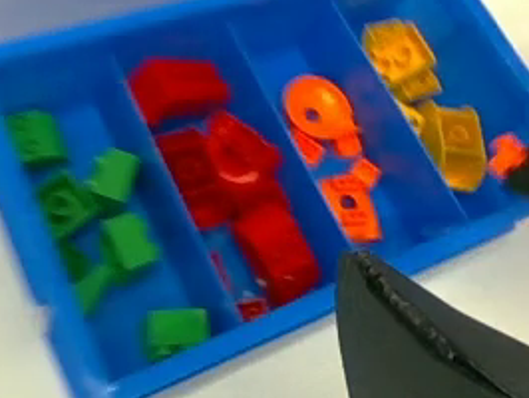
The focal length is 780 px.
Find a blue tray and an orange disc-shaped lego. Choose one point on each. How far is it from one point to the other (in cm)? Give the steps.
Blue tray: at (273, 32), depth ~ 53.6 cm
Orange disc-shaped lego: at (319, 108), depth ~ 54.1 cm
Gap across the image ~ 6.1 cm
Depth gap = 54.1 - 53.6 = 0.5 cm
Straight-line distance = sqrt(gap across the image**2 + depth gap**2) = sqrt(6.1**2 + 0.5**2) = 6.1 cm
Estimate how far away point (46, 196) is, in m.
0.458
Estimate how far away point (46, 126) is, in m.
0.477
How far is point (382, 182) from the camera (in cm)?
53.4
